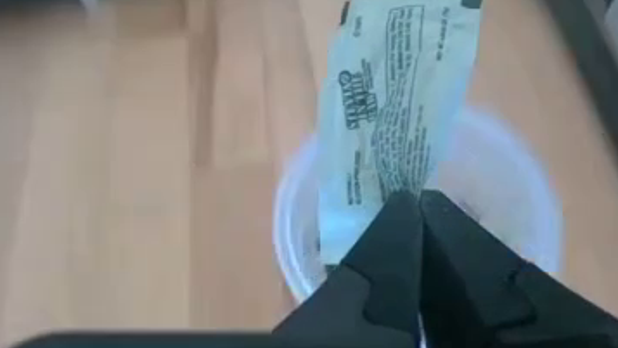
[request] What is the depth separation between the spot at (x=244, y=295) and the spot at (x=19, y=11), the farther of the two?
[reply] about 4.4 in
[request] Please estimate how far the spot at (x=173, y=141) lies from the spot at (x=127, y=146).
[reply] about 1.1 in
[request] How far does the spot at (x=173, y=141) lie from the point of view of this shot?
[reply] about 13.3 in
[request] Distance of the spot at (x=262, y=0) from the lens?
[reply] about 15.2 in
